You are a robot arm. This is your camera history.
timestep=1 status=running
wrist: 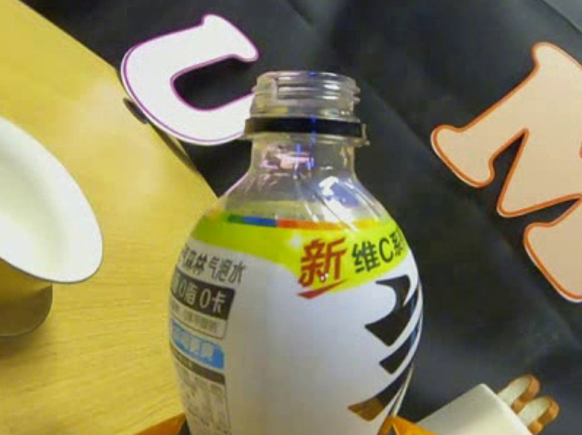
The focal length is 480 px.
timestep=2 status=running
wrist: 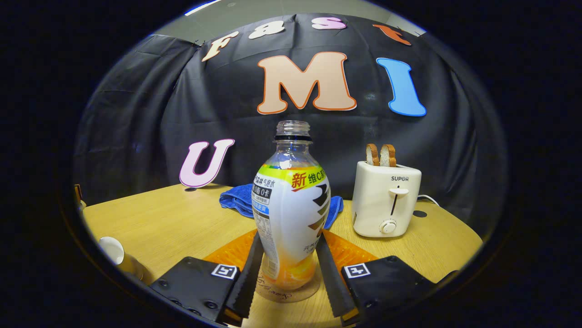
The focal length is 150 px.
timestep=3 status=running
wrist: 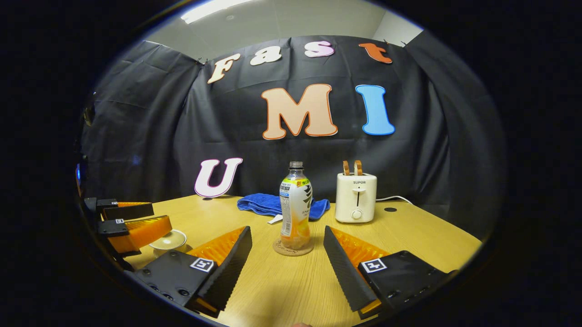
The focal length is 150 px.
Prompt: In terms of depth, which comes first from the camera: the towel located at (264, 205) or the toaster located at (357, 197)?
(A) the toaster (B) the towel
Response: (A) the toaster

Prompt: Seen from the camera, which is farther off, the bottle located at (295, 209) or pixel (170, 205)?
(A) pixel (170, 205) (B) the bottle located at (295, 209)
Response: (A) pixel (170, 205)

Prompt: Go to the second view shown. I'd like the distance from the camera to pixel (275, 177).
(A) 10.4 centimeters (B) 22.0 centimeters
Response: (A) 10.4 centimeters

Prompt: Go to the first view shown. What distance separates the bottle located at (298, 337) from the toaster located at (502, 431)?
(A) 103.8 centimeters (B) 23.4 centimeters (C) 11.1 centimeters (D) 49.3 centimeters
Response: (D) 49.3 centimeters

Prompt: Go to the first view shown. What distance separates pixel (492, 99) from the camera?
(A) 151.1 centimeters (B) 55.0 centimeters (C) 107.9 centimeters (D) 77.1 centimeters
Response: (D) 77.1 centimeters

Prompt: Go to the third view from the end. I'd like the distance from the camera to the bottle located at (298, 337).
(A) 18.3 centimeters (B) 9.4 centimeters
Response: (B) 9.4 centimeters

